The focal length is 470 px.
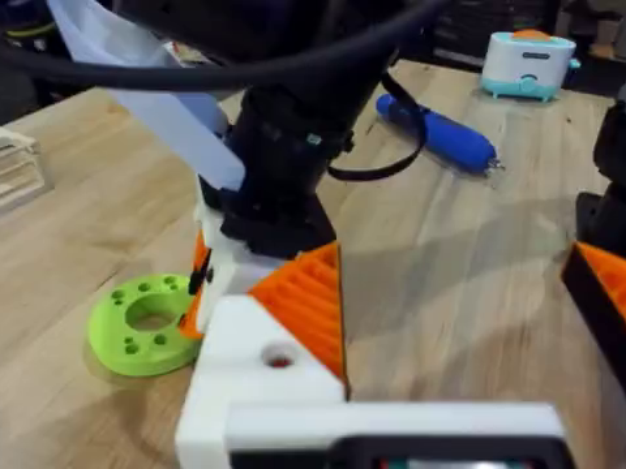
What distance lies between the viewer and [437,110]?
2.413ft

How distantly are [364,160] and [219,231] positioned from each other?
0.35m

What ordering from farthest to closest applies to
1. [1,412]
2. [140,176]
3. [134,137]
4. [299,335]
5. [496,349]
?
[134,137] > [140,176] > [496,349] > [1,412] > [299,335]

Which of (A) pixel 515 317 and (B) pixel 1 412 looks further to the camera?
(A) pixel 515 317

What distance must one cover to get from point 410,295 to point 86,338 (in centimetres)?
25.4

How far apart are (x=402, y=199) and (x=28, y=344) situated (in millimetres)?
368

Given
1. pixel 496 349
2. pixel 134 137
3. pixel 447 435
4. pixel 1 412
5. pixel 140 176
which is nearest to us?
pixel 447 435

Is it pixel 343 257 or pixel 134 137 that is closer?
pixel 343 257

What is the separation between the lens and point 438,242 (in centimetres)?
46.3

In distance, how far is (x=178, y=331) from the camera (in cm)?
33.9

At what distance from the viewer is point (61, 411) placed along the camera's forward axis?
1.021 ft

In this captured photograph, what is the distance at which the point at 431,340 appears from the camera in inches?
14.32

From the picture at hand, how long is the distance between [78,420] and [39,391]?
0.04 m

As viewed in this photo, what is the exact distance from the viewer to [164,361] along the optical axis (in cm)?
32.6

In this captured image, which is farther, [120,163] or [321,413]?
[120,163]

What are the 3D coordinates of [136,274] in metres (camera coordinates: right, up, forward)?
(-0.150, -0.034, 0.415)

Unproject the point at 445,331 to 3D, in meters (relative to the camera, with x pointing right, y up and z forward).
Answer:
(0.106, -0.077, 0.371)

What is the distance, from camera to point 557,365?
346 mm

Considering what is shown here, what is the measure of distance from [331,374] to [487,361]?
263 mm

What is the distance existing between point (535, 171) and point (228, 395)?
22.32 inches

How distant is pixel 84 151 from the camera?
1.915 ft

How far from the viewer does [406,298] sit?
1.312 feet

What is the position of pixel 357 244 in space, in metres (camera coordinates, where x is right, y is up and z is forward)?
(0.044, -0.010, 0.457)
